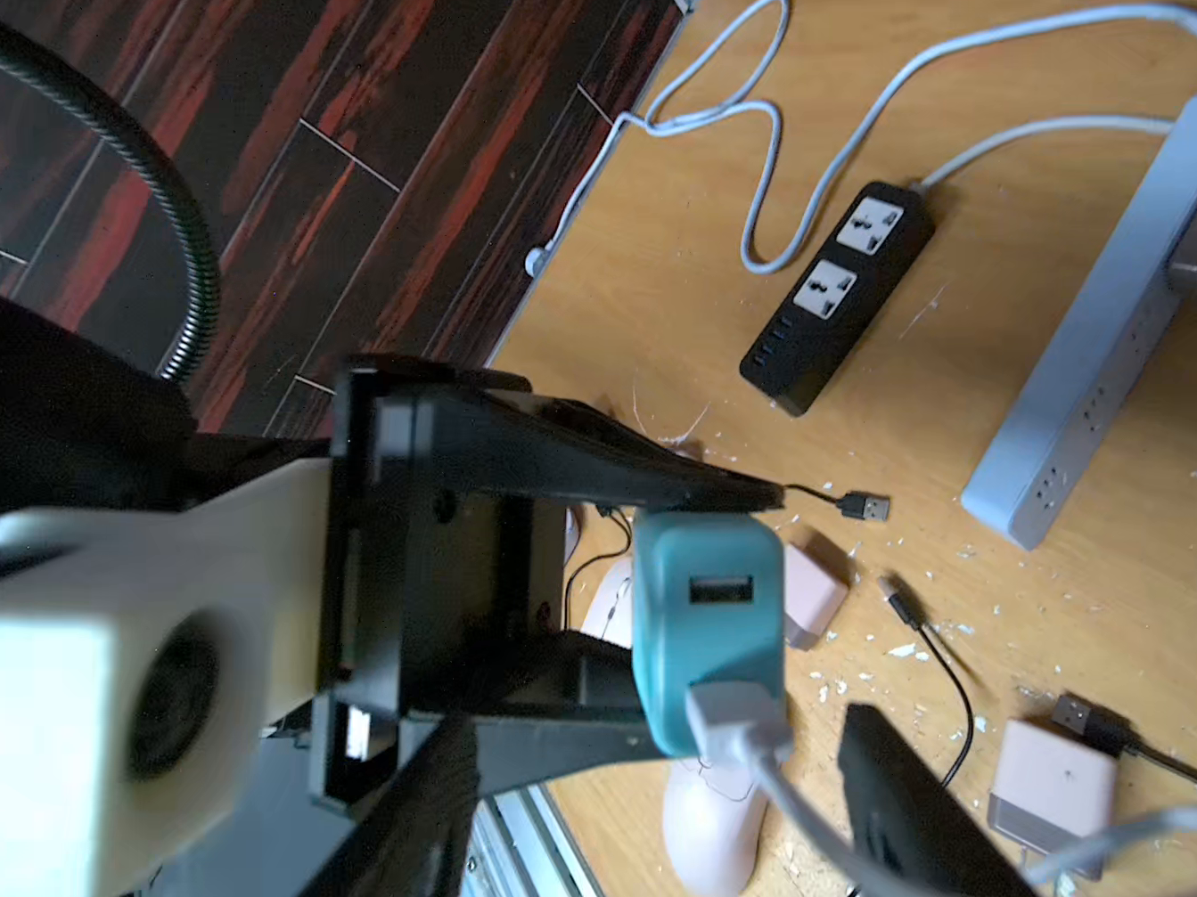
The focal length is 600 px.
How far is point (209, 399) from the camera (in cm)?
63.4
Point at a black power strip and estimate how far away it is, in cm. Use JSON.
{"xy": [832, 306], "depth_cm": 40.5}
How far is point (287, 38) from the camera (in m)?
0.565
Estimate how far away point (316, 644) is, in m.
0.135
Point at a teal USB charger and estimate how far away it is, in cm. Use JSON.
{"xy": [707, 558], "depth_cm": 12.3}
